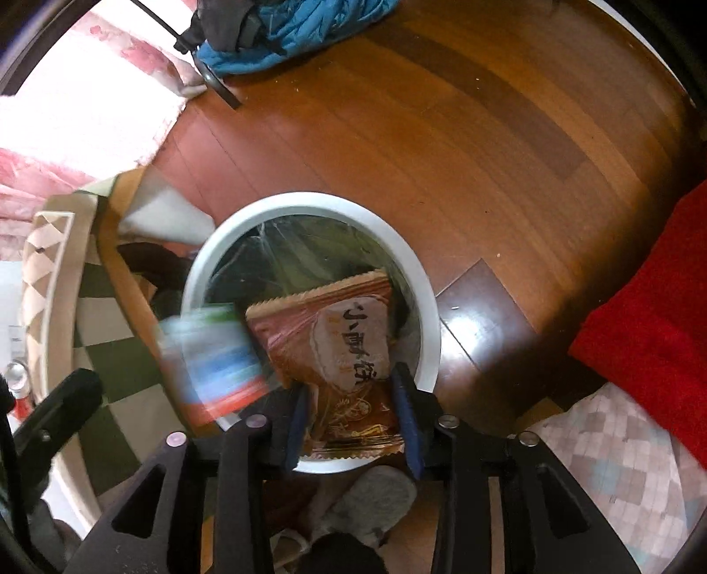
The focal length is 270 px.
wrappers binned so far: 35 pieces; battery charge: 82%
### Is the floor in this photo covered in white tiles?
No, the floor is made of reddish-brown wood.

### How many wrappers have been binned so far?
35 pieces

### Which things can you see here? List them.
Gripper, snack packet, round bin, wooden floor, red fabric, checkered fabric, blue fabric, slipper

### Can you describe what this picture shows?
A black gripper holds a brown snack packet with Chinese writing over a white-rimmed bin on a wooden floor.

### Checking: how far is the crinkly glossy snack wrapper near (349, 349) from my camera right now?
approximately 100 mm

